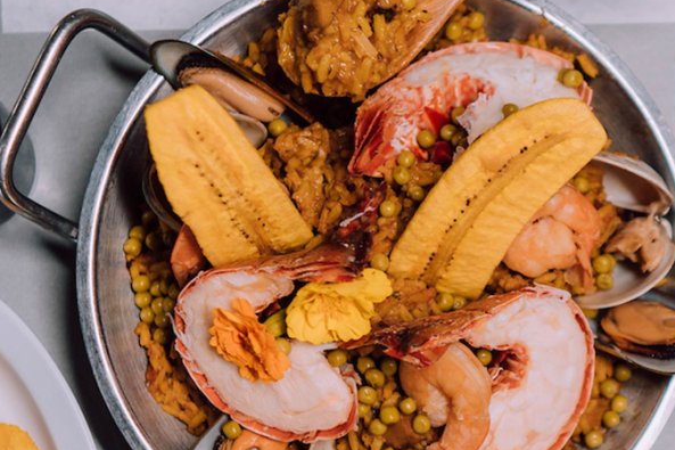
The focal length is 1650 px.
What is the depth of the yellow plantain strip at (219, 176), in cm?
81.8
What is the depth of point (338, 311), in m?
0.813
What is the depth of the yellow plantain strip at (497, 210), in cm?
81.6
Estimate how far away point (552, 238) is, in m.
0.845
